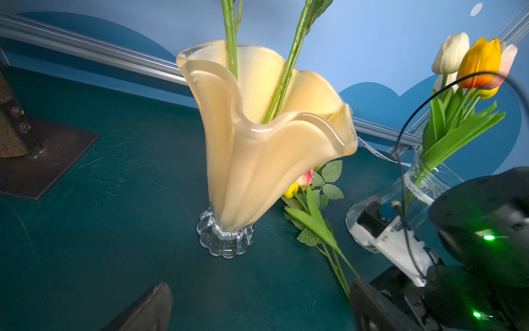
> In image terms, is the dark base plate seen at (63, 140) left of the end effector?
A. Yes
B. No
A
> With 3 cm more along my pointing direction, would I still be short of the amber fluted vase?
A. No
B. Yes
B
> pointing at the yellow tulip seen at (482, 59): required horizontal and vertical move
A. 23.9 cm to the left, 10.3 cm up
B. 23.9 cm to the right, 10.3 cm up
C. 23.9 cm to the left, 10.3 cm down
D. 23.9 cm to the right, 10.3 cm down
B
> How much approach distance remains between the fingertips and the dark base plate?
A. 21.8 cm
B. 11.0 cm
A
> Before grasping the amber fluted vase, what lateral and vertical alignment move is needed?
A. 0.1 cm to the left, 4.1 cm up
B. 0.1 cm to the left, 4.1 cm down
A
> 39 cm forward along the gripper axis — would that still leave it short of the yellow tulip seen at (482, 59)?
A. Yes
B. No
B
